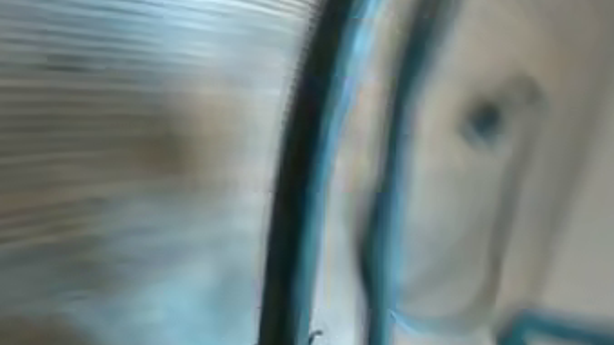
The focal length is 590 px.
Measured from the camera, the point at [162, 258] is 6.7 inches away.
Taking depth into account, the point at [342, 218] and the point at [573, 315] are 27.9 inches apart.
The distance between the camera and the point at [79, 231] comes out to 5.6 inches.
The range from the camera to the point at [140, 142] is 5.9 inches.
The point at [342, 218] sits 10.5 inches from the camera.
